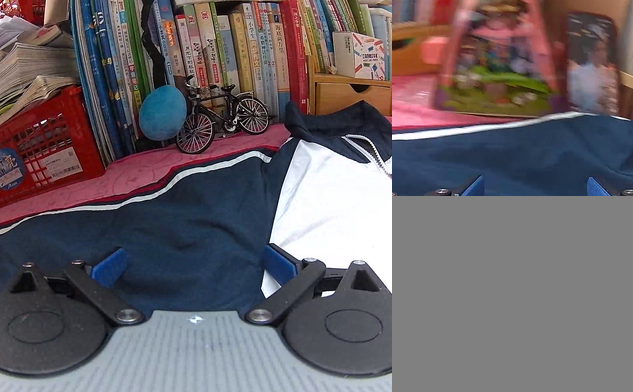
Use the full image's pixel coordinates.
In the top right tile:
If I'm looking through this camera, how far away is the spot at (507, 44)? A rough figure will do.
11 inches
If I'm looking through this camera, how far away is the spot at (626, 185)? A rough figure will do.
7 inches
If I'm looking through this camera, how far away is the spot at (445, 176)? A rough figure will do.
8 inches
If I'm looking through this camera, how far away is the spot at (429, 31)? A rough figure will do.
16 inches
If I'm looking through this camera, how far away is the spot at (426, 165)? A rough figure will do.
8 inches
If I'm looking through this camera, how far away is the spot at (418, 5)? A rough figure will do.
17 inches
